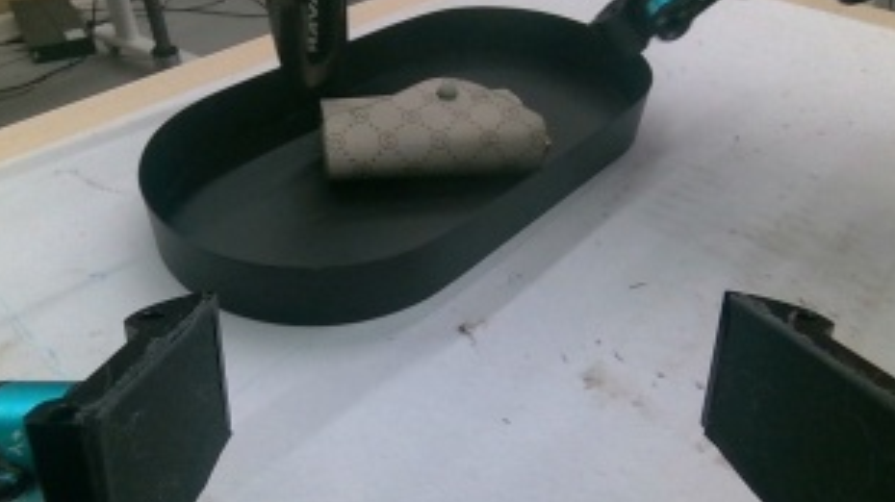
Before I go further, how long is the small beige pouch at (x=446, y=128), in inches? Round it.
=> 4 in
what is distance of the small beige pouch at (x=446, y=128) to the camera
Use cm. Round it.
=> 30 cm
